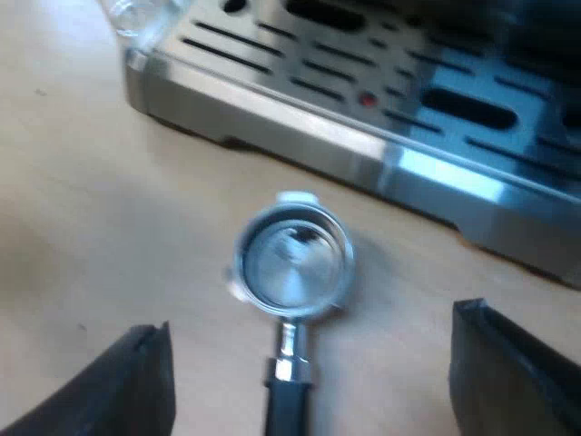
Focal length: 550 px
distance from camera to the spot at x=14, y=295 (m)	0.339
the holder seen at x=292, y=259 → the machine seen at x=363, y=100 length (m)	0.104
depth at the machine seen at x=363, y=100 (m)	0.321
